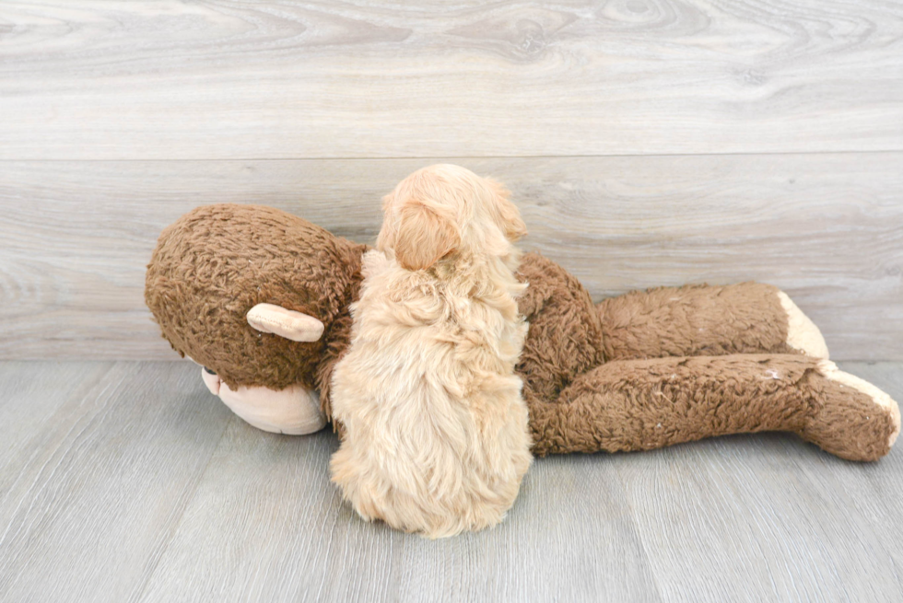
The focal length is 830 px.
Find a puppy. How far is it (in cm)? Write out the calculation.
Location: (435, 361)
Edges: (421, 532), (451, 165)
Apparent size = √((451 - 421)² + (532 - 165)²) = 368 px
True size ≈ 25.0 cm
Depth = focal length · true size / apparent size = 830 · 25.0 / 368 = 56.4 cm
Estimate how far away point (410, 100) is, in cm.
71.0
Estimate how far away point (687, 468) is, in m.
0.645
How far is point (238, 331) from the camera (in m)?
0.621
